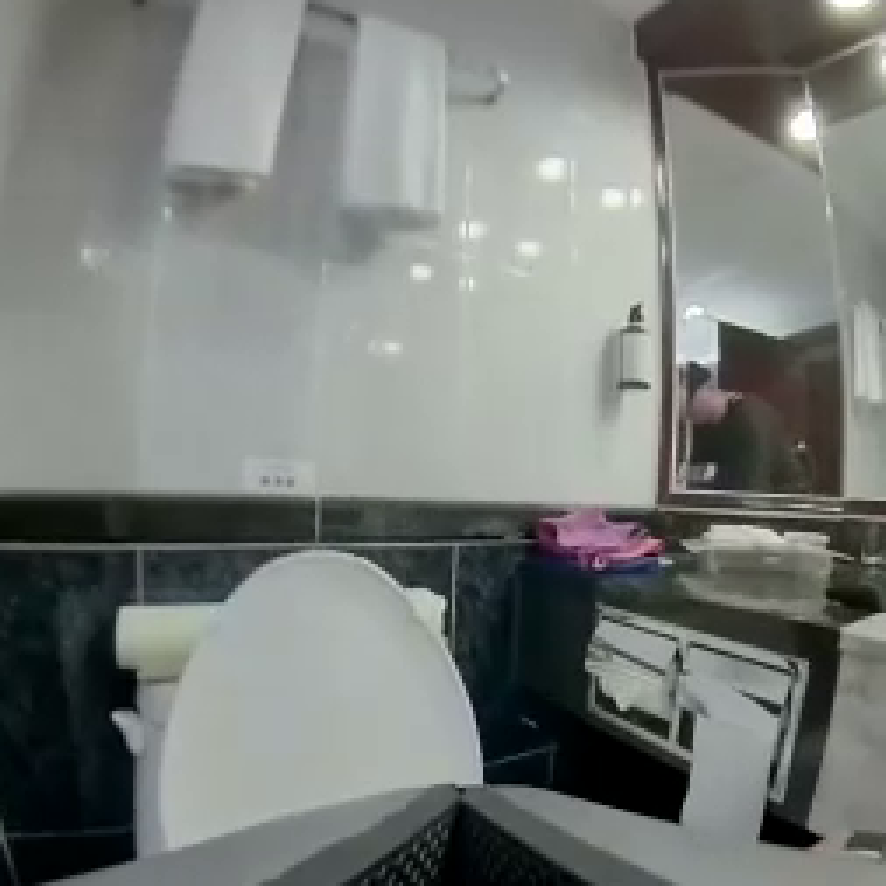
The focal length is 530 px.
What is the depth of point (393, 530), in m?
0.788
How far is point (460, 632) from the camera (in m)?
0.860
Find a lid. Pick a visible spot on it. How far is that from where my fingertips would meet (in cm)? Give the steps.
Where the fingertips would meet: pixel (494, 767), depth ~ 11.0 cm
Lid: pixel (309, 684), depth ~ 53.2 cm
Ahead = object depth - fingertip depth = 53.2 - 11.0 = 42.2 cm
Right of the fingertips ~ -16.3 cm
Down from the fingertips ~ 11.5 cm
Total distance = sqrt(ahead**2 + right**2 + down**2) = sqrt(42.2**2 + (-16.3)**2 + 11.5**2) = 46.7 cm
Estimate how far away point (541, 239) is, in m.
0.882
